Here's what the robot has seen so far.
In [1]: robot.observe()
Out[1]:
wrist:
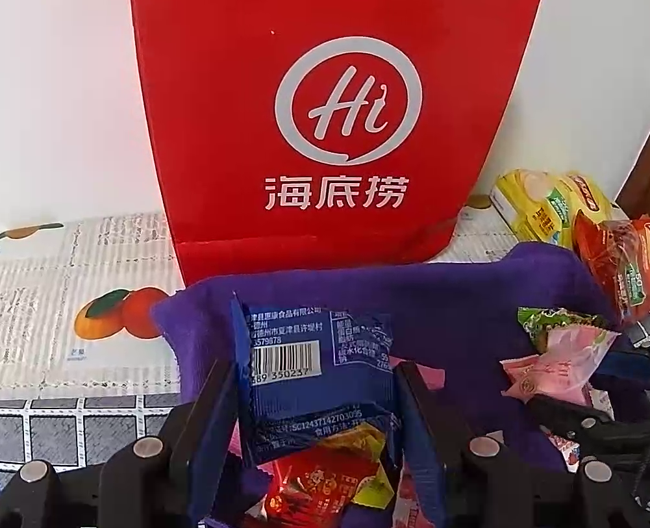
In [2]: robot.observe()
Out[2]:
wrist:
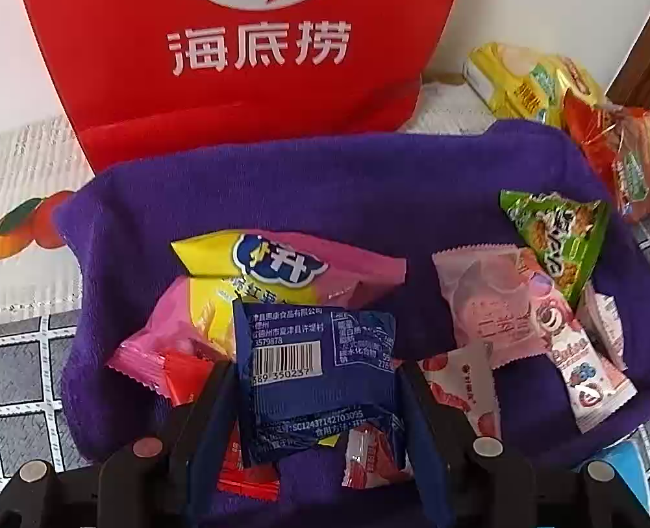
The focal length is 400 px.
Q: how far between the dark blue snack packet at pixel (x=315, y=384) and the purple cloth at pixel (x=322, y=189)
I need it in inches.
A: Best guess: 5.8 in.
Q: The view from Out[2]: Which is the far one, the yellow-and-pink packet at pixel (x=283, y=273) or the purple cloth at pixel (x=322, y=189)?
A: It's the purple cloth.
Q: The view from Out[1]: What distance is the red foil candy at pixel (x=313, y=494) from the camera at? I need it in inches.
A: It's 6.7 in away.
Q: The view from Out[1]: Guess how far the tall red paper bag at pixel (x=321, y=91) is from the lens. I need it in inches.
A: Estimated at 7.9 in.
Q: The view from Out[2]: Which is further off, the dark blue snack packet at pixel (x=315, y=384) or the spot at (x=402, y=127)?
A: I think the spot at (x=402, y=127).
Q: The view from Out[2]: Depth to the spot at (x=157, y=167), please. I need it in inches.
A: Roughly 7.9 in.
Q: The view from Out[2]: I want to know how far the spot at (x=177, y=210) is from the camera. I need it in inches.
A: Estimated at 8.1 in.
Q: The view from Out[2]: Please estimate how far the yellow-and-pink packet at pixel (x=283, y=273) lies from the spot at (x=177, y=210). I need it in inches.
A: Around 3.9 in, point to point.
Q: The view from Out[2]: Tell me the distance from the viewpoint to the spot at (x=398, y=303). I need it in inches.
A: About 8.4 in from the camera.
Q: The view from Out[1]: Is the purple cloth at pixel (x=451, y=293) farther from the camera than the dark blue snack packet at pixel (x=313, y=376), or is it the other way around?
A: I think the purple cloth.
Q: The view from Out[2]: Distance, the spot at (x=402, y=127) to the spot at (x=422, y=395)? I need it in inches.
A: It's about 10.0 in.
